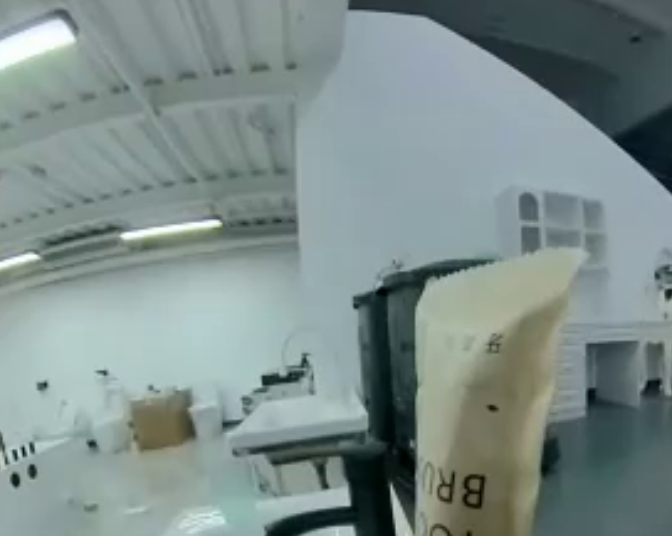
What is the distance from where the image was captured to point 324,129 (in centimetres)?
222.8

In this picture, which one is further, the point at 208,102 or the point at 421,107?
the point at 421,107

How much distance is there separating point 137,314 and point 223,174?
8.491 feet

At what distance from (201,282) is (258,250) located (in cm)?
90.9

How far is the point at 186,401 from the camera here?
5130 mm

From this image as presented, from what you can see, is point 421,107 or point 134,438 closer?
point 421,107

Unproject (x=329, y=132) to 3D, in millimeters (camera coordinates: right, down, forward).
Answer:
(-54, -758, 2227)

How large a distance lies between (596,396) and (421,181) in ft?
8.289

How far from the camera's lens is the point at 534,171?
124.62 inches

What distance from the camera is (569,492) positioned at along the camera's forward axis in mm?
1195

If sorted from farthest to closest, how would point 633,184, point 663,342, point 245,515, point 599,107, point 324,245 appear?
point 599,107, point 633,184, point 663,342, point 324,245, point 245,515

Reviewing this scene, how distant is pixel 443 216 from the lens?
301.5 centimetres

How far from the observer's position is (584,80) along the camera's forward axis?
22.015 ft

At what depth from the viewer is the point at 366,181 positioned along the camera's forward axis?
2985mm

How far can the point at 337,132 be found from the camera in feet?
7.309

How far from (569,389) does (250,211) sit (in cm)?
429.6

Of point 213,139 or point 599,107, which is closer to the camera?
point 213,139

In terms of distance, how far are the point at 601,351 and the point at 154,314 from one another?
567.9 cm

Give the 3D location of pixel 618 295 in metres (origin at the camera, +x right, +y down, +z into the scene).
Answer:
(2.657, 0.093, 2.957)

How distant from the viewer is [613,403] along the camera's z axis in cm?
251.5

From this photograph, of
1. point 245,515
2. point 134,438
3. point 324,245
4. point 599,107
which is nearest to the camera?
point 245,515

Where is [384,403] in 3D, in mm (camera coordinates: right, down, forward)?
(243, 741, 1986)

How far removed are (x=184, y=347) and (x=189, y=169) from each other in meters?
2.686
